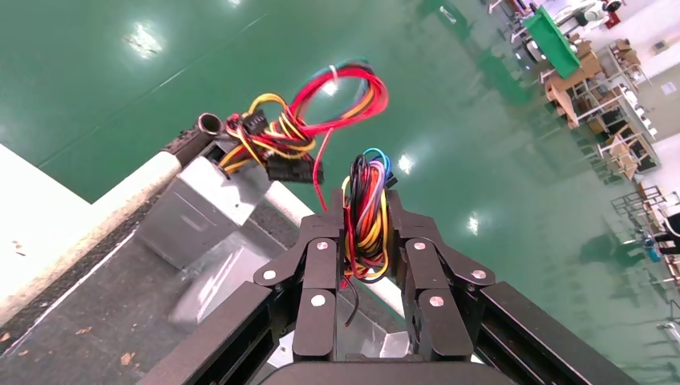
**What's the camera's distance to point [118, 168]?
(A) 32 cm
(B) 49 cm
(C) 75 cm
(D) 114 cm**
(D) 114 cm

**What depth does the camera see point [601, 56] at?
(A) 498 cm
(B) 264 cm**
(A) 498 cm

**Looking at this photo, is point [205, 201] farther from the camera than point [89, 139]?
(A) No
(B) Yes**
(A) No

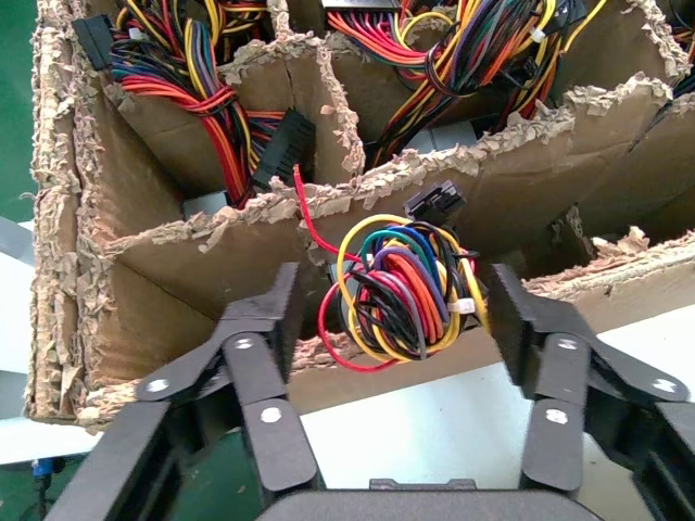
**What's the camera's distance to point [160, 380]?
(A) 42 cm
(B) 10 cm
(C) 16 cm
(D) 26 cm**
(B) 10 cm

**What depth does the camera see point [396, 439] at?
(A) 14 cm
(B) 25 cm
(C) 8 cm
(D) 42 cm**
(D) 42 cm

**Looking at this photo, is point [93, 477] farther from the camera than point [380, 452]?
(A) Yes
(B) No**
(B) No

